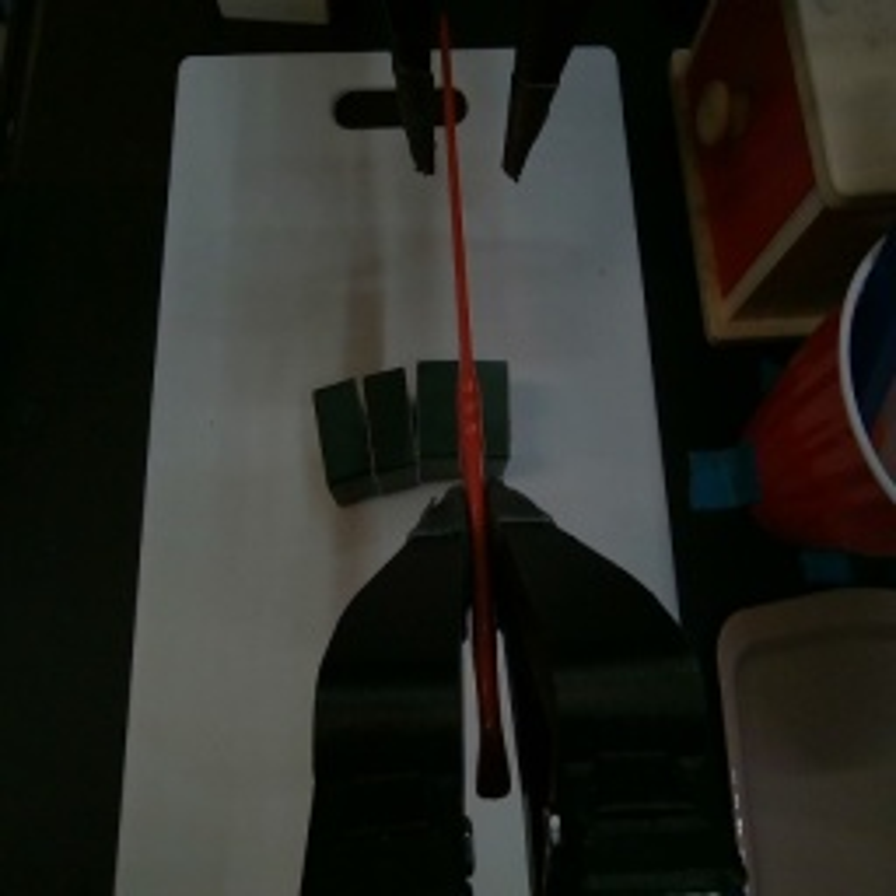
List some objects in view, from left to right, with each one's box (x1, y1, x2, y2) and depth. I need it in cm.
white cutting board: [119, 49, 676, 896], 31.2 cm
dark green block: [312, 382, 378, 508], 25.5 cm
dark green block: [364, 368, 420, 494], 25.6 cm
dark green block: [416, 360, 511, 480], 25.7 cm
wooden box: [672, 0, 896, 340], 23.5 cm

